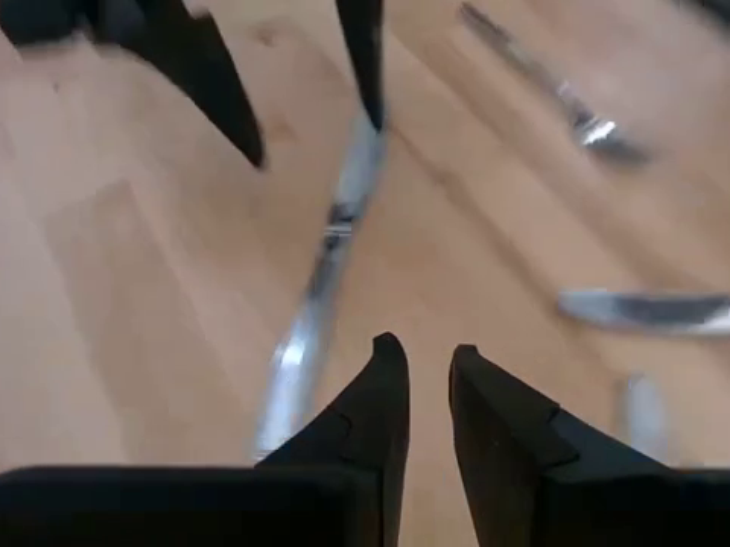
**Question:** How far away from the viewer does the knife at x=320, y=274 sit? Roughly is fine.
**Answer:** Somewhere near 0.24 m.

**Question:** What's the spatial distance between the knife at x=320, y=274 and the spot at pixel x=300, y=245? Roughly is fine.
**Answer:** Roughly 0.02 m in a straight line.

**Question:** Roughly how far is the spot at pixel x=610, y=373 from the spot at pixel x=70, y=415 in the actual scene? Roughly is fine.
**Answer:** About 0.24 m apart.

